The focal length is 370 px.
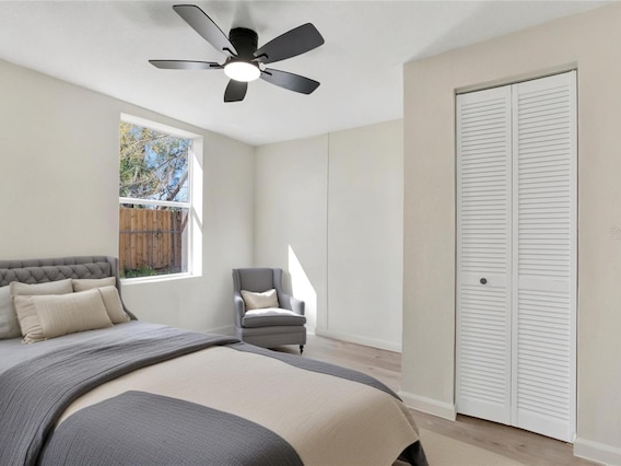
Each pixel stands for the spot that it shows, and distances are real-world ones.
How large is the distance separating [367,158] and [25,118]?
3.38 m

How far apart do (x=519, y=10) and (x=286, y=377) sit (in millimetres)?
2533

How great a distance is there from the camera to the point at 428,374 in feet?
9.33

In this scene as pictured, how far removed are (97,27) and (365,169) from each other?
3.02 m

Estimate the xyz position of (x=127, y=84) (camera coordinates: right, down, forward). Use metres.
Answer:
(-1.63, -1.32, 3.28)

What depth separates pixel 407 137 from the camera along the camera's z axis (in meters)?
2.97

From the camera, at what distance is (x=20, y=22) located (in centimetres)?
235

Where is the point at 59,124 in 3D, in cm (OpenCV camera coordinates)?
(-220, -95, 322)

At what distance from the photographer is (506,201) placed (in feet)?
8.61

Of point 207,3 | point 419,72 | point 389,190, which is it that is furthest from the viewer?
point 389,190

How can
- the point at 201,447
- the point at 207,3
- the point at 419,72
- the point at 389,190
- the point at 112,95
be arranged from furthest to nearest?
1. the point at 389,190
2. the point at 112,95
3. the point at 419,72
4. the point at 207,3
5. the point at 201,447

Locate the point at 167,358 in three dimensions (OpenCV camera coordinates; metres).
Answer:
(-0.83, 0.73, 2.15)

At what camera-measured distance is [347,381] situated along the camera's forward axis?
1982 mm

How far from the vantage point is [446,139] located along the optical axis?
2.80m

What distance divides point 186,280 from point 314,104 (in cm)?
248

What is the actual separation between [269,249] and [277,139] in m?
1.54

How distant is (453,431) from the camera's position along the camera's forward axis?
8.35 ft

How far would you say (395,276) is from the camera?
14.1 ft

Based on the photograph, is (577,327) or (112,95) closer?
(577,327)

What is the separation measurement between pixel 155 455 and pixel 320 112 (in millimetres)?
3493

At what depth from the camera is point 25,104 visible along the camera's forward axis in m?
2.99

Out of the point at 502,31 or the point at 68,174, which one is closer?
the point at 502,31

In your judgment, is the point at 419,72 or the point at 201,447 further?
the point at 419,72
